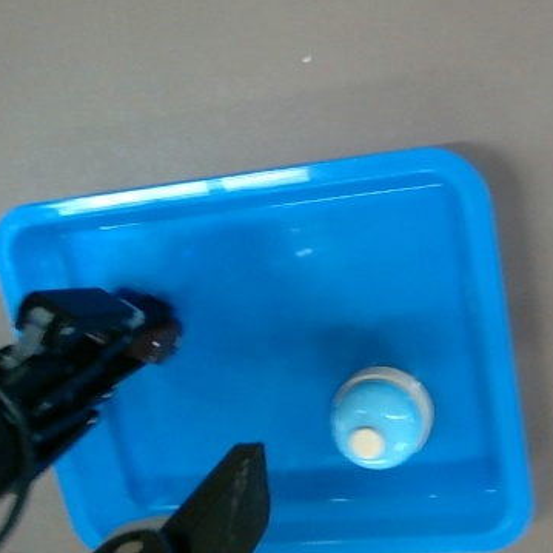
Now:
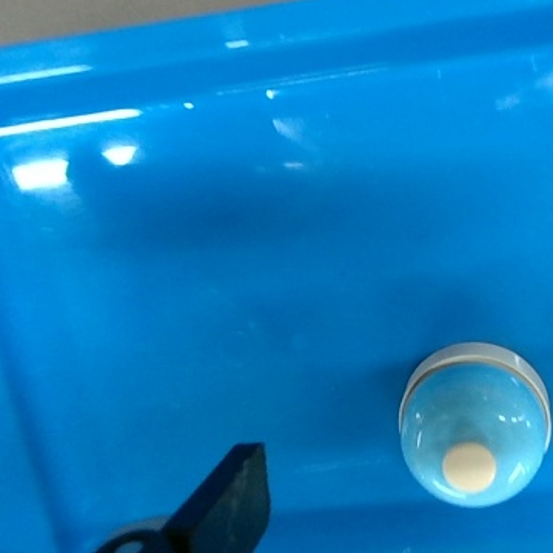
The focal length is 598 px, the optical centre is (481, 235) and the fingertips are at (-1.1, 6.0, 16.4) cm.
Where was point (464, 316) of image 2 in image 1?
[375, 348]
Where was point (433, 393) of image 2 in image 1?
[349, 398]
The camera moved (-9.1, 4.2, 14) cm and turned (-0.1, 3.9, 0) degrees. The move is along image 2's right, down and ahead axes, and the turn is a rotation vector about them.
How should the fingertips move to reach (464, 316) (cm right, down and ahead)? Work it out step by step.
Match in image 1: (375, 348)
Lens distortion: small
Without the rotation = (375, 348) rotated by (0.1, -3.9, 0) degrees = (332, 349)
Parallax in x = 332 - 464 = -132 px
Pixels from centre = 332 - 481 = -149 px
Depth = (focal length * move right - pixels from centre * move ahead) / parallax = (598 * (-9.1) - (-149) * 14) / (-132) = (-5441.8 - (-2086)) / (-132) = -3355.8 / (-132) = 25.4 cm
Right of the camera = (x - centre x) * depth / focal length = (464 - 481) * 25.4 / 598 = -0.7 cm
Down from the camera = (y - centre y) * depth / focal length = (316 - 235) * 25.4 / 598 = 3.4 cm
From the fingertips = (right, down, depth) - fingertips = (-0.7, 3.4, 25.4) - (-1.1, 6.0, 16.4) = (0.4, -2.6, 9.0) cm
Between the fingers? no
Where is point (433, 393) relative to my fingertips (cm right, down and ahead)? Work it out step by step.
Match in image 1: (349, 398)
Lens distortion: small
Without the rotation = (349, 398) rotated by (0.1, -3.9, 0) degrees = (306, 400)
Parallax in x = 306 - 433 = -127 px
Pixels from centre = 306 - 481 = -175 px
Depth = (focal length * move right - pixels from centre * move ahead) / parallax = (598 * (-9.1) - (-175) * 14) / (-127) = (-5441.8 - (-2450)) / (-127) = -2991.8 / (-127) = 23.6 cm
Right of the camera = (x - centre x) * depth / focal length = (433 - 481) * 23.6 / 598 = -1.9 cm
Down from the camera = (y - centre y) * depth / focal length = (393 - 235) * 23.6 / 598 = 6.2 cm
From the fingertips = (right, down, depth) - fingertips = (-1.9, 6.2, 23.6) - (-1.1, 6.0, 16.4) = (-0.8, 0.2, 7.2) cm
Between the fingers? no
